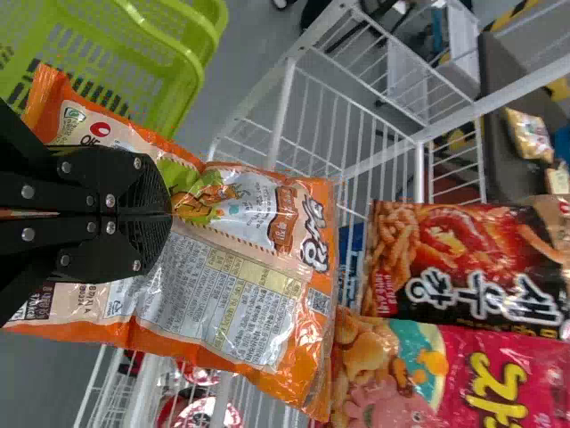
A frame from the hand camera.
What's the distance to the spot at pixel (406, 267) from the camera position (cm)? No need to be exact.
38
is the camera less than 20 centimetres away from the spot at pixel (517, 334)
Write 1 for yes and 0 for no.
0
I'd like the distance from the camera to the spot at pixel (11, 151). Answer in cm. No need to be exact.
10
How far is the spot at pixel (65, 223) from where the picture was taken (cm)? No need to be exact.
11
Work out how far the spot at pixel (237, 18) is from the camera's viewpoint. Answer in cm. No need to be exact.
173
What's the z-distance of the spot at pixel (357, 408) from the camera (cm)? No need to be exact.
31
Estimate depth: the spot at pixel (533, 373). Answer in cm. No need to be exact.
30
